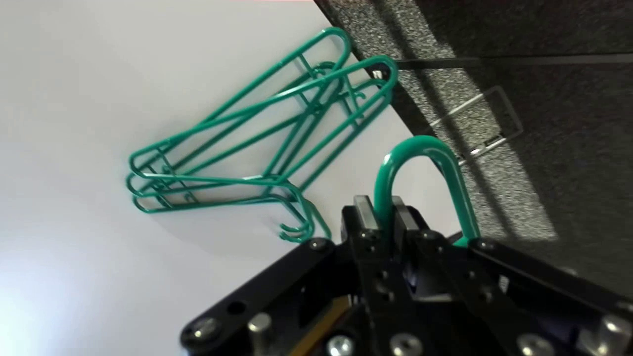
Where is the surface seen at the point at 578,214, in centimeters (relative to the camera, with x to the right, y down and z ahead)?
(106.3, 14.9, 134.9)

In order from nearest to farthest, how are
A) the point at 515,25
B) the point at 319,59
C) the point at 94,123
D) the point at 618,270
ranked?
the point at 319,59 < the point at 94,123 < the point at 515,25 < the point at 618,270

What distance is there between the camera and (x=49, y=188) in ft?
1.93

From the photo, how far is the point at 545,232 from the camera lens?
1.41 m

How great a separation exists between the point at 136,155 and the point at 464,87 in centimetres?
105.4

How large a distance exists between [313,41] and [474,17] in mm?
874

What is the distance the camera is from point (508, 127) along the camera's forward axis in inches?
47.49

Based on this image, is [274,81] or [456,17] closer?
[274,81]

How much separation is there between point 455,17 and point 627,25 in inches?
19.91

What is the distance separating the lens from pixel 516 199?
134.2 centimetres

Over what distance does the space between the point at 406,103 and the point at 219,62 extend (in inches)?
35.05

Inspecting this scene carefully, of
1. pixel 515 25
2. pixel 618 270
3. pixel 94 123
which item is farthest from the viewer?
pixel 618 270

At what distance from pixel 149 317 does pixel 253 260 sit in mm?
309

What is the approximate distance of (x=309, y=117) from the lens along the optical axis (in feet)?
1.54

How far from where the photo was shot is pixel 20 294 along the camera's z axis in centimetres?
74.5

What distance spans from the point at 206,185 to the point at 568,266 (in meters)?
1.64

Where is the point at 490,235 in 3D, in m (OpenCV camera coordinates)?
(0.763, 0.245, 1.441)

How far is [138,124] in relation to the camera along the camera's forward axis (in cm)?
50.9

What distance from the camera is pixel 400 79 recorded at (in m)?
1.17

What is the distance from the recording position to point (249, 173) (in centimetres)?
52.8

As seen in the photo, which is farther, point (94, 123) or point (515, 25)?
point (515, 25)

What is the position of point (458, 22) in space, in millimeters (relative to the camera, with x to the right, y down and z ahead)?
(461, -486, 1063)
